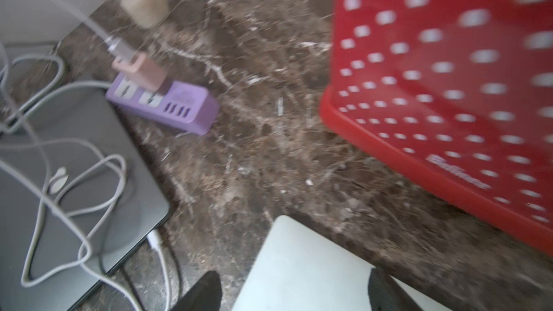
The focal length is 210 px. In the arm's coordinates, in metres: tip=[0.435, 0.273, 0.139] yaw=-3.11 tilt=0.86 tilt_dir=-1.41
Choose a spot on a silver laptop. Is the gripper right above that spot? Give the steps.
Silver laptop: at (303, 299)
Spot straight below the gripper: (311, 267)
Error right in the image ≈ -0.008 m
Error up in the image ≈ -0.025 m
Image right, in the arm's axes = (cos(yaw), sin(yaw)) = (cos(-3.11), sin(-3.11)) = (-1.000, -0.032)
Image up, in the arm's axes = (-sin(yaw), cos(yaw)) = (0.032, -1.000)
Move = error right × image right + error up × image up = -0.008 × (-1.000, -0.032) + (-0.025) × (0.032, -1.000) = (0.007, 0.025) m
Goal = tip + move = (0.435, 0.273) + (0.007, 0.025) = (0.442, 0.298) m
Length of the move = √(0.007² + 0.025²) = 0.026 m
Lined up (within 0.02 m)? 0.026 ≥ 0.02, so no
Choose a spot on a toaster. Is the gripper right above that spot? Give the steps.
Toaster: at (463, 91)
Spot straight below the gripper: (311, 267)
Error right in the image ≈ 0.090 m
Error up in the image ≈ 0.086 m
Image right, in the arm's axes = (cos(yaw), sin(yaw)) = (cos(-3.11), sin(-3.11)) = (-1.000, -0.032)
Image up, in the arm's axes = (-sin(yaw), cos(yaw)) = (0.032, -1.000)
Move = error right × image right + error up × image up = 0.090 × (-1.000, -0.032) + 0.086 × (0.032, -1.000) = (-0.087, -0.089) m
Goal = tip + move = (0.435, 0.273) + (-0.087, -0.089) = (0.348, 0.184) m
Length of the move = √((-0.087)² + (-0.089)²) = 0.124 m
Lined up (within 0.02 m)? 0.124 ≥ 0.02, so no
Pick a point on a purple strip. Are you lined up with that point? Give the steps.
Purple strip: at (188, 111)
Spot straight below the gripper: (311, 267)
Error right in the image ≈ -0.149 m
Error up in the image ≈ 0.161 m
Image right, in the arm's axes = (cos(yaw), sin(yaw)) = (cos(-3.11), sin(-3.11)) = (-1.000, -0.032)
Image up, in the arm's axes = (-sin(yaw), cos(yaw)) = (0.032, -1.000)
Move = error right × image right + error up × image up = -0.149 × (-1.000, -0.032) + 0.161 × (0.032, -1.000) = (0.154, -0.156) m
Goal = tip + move = (0.435, 0.273) + (0.154, -0.156) = (0.589, 0.117) m
Length of the move = √(0.154² + (-0.156)²) = 0.219 m
Lined up (within 0.02 m)? 0.219 ≥ 0.02, so no
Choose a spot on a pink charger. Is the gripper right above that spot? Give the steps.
Pink charger: at (144, 71)
Spot straight below the gripper: (311, 267)
Error right in the image ≈ -0.185 m
Error up in the image ≈ 0.188 m
Image right, in the arm's axes = (cos(yaw), sin(yaw)) = (cos(-3.11), sin(-3.11)) = (-1.000, -0.032)
Image up, in the arm's axes = (-sin(yaw), cos(yaw)) = (0.032, -1.000)
Move = error right × image right + error up × image up = -0.185 × (-1.000, -0.032) + 0.188 × (0.032, -1.000) = (0.191, -0.182) m
Goal = tip + move = (0.435, 0.273) + (0.191, -0.182) = (0.626, 0.091) m
Length of the move = √(0.191² + (-0.182)²) = 0.264 m
Lined up (within 0.02 m)? 0.264 ≥ 0.02, so no
